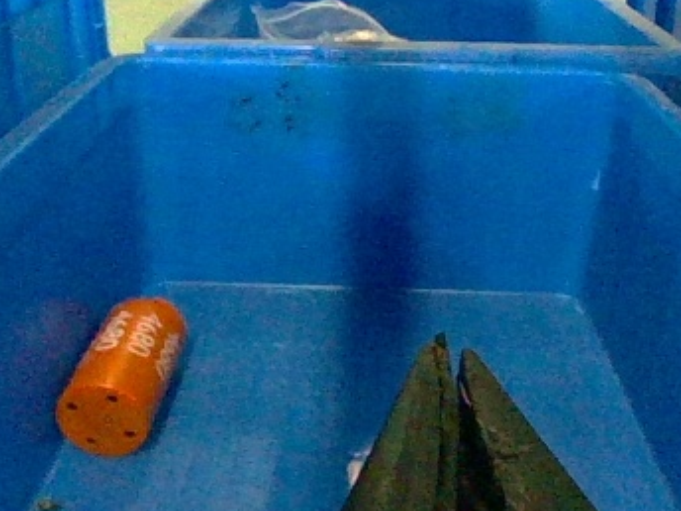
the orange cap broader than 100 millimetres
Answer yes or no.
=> No
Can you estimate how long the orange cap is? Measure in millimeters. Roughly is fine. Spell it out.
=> Eighty-seven millimetres
